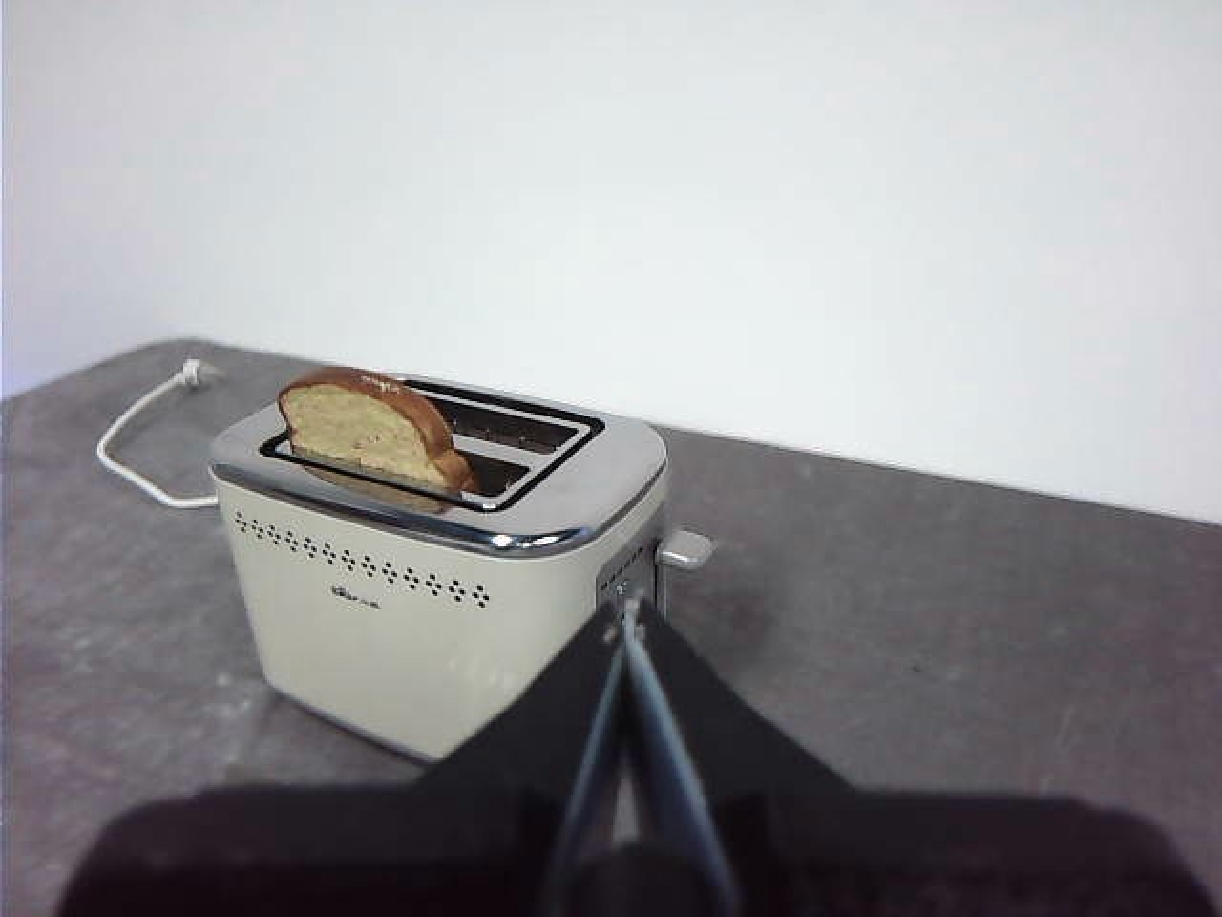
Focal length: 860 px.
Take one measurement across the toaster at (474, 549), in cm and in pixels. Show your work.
Actual span ≈ 25.6 cm
Endpoints: (248, 609), (665, 499)
Span in the image = √((665 - 248)² + (609 - 499)²) = 431 px
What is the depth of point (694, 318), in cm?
84.7
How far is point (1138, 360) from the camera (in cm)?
70.4
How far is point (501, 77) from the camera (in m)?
0.815
